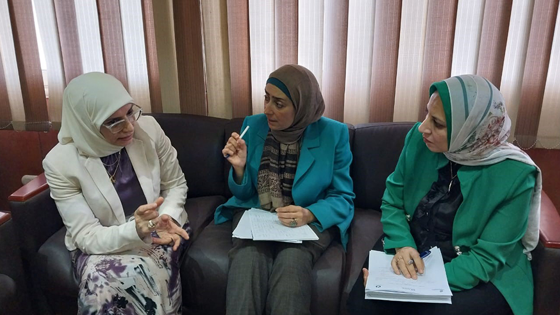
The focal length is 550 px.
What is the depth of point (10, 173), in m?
2.45
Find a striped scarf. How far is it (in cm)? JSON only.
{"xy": [277, 173], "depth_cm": 180.8}
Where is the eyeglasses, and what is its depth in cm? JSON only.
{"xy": [123, 122], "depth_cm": 164.1}
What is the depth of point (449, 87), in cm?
146.0
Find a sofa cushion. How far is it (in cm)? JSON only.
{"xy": [375, 159], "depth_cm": 199.1}
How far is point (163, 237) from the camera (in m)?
1.70
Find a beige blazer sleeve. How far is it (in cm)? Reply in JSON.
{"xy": [168, 172], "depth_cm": 187.3}
